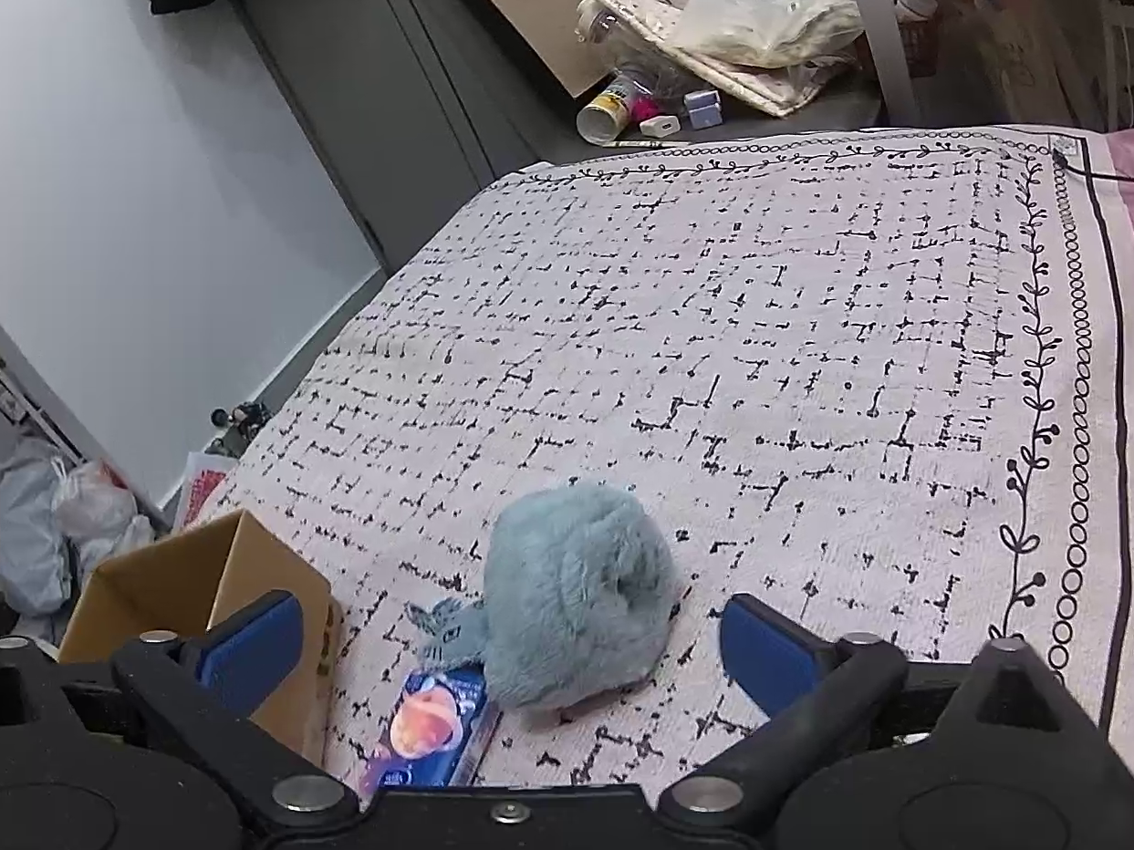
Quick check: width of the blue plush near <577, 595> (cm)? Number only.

8.7

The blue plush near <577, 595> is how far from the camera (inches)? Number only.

9.8

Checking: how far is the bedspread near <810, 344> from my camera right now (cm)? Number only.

37.9

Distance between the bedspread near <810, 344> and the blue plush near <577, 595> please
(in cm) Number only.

23.3

